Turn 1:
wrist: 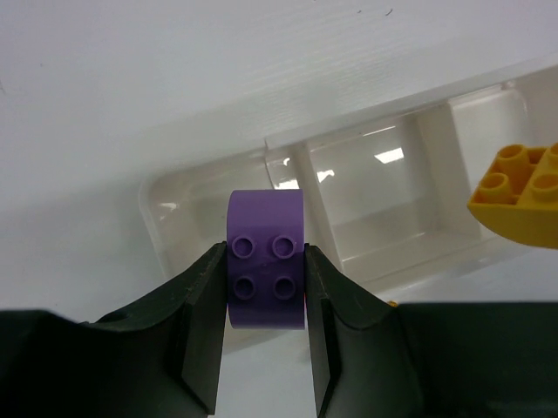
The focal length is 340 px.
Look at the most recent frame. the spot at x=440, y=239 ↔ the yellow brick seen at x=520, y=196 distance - 11.7 centimeters
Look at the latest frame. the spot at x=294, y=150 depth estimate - 22.4 centimeters
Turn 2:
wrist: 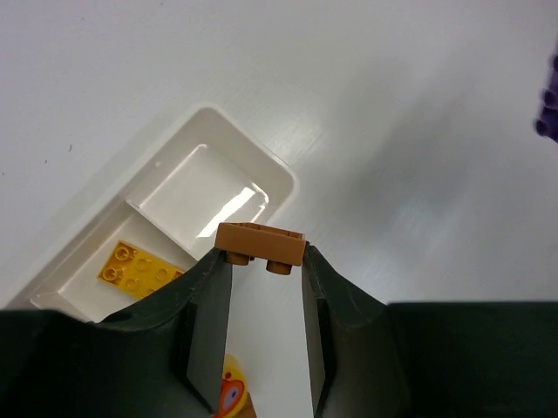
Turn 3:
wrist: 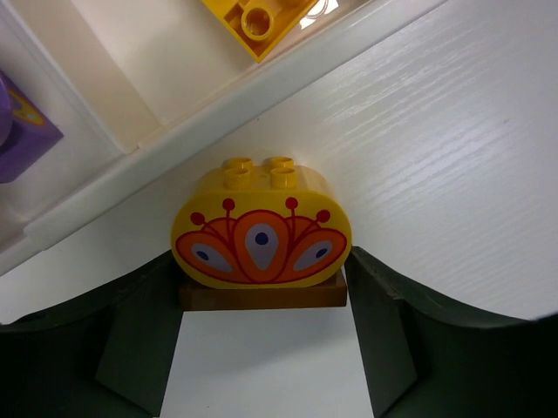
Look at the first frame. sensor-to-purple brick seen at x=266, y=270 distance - 13.5 centimeters
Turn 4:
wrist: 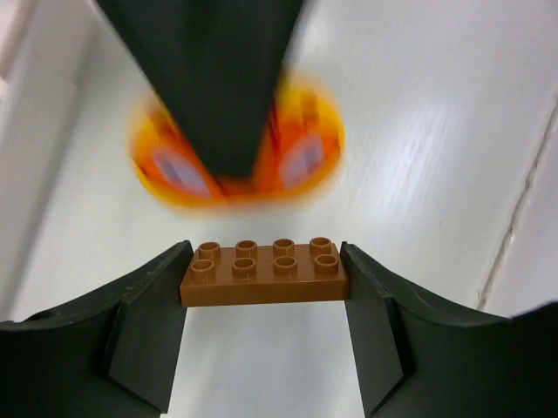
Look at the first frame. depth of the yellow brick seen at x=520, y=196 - 11.2 centimeters
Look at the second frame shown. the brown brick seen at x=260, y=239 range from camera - 11.9 centimeters
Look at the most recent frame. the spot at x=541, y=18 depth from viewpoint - 25.2 centimeters
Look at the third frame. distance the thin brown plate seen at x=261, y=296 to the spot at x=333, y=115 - 7.5 centimeters
